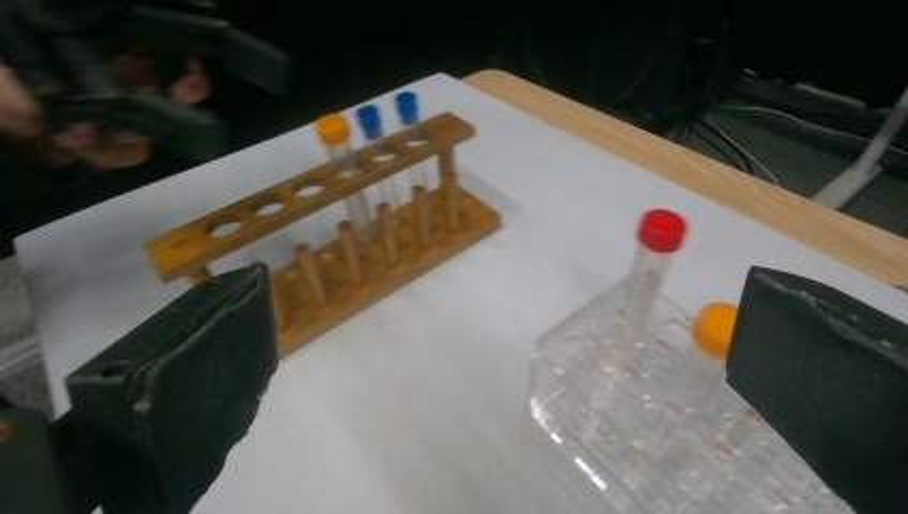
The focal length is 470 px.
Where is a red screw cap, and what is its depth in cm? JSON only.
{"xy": [662, 228], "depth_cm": 21.1}
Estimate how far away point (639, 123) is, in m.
1.577
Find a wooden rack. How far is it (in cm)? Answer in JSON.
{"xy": [341, 275], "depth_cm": 35.3}
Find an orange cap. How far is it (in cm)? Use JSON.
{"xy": [714, 326], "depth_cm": 17.9}
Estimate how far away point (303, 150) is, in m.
0.517
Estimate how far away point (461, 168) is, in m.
0.475
